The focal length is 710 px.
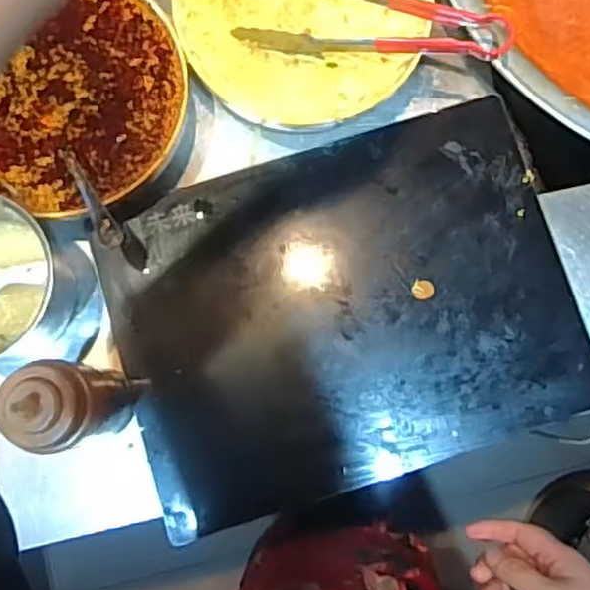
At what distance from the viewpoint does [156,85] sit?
620mm

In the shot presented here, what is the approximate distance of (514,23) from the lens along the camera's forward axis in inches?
24.91

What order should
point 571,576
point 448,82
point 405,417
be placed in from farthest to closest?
point 448,82 → point 405,417 → point 571,576

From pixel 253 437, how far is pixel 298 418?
0.140 ft

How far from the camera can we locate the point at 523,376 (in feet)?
2.012

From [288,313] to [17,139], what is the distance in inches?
10.99

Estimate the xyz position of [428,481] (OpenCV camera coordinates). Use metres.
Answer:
(0.259, 0.359, 1.364)

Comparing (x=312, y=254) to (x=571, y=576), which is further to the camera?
(x=312, y=254)

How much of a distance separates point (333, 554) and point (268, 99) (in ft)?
1.457

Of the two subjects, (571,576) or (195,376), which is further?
(195,376)

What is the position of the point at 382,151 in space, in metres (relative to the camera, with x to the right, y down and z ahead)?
(0.080, -0.131, 0.640)

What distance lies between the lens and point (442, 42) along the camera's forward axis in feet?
1.985

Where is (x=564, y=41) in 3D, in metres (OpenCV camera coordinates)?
(0.245, -0.231, 0.631)

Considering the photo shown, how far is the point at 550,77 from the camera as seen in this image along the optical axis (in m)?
0.631

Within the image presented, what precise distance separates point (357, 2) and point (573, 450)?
1.060m

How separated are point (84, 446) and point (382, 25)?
460 mm

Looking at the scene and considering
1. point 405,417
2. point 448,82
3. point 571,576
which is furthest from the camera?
point 448,82

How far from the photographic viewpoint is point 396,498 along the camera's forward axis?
1361 mm

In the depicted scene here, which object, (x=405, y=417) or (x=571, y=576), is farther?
(x=405, y=417)

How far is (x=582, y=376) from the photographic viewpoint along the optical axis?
24.14 inches

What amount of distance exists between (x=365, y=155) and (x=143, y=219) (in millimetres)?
209

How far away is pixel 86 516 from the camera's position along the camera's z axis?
637 mm

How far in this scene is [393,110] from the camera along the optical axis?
2.181ft
